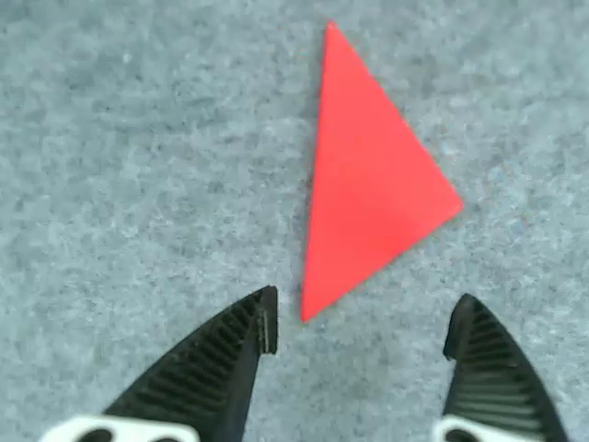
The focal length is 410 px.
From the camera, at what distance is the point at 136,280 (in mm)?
150

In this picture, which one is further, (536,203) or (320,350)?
(320,350)

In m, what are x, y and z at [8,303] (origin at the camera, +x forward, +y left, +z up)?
(0.154, 0.110, -0.030)

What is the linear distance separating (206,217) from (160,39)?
2.22 inches

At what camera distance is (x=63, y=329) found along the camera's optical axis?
0.158 metres

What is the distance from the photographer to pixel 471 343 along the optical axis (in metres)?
0.096

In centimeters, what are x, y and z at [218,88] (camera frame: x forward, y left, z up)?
(12.7, 2.6, 4.1)

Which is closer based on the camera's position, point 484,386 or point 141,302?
point 484,386

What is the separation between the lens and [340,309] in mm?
154

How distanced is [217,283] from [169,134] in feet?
0.178

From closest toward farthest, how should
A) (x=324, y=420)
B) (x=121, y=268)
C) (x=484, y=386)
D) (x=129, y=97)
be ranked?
1. (x=484, y=386)
2. (x=129, y=97)
3. (x=121, y=268)
4. (x=324, y=420)

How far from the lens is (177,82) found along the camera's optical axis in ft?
0.416

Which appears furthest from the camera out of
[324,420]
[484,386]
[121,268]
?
[324,420]

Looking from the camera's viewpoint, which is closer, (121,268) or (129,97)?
(129,97)

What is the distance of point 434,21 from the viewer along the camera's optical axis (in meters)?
0.120

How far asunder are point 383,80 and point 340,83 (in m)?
0.014

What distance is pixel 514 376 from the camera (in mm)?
86

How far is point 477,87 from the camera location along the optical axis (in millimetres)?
126

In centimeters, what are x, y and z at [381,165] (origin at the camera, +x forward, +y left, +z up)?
(13.2, -2.4, 1.8)

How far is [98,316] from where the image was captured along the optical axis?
15.6cm

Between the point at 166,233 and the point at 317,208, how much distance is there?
53 millimetres

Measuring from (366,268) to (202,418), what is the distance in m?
0.080

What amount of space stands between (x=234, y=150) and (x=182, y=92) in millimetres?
23
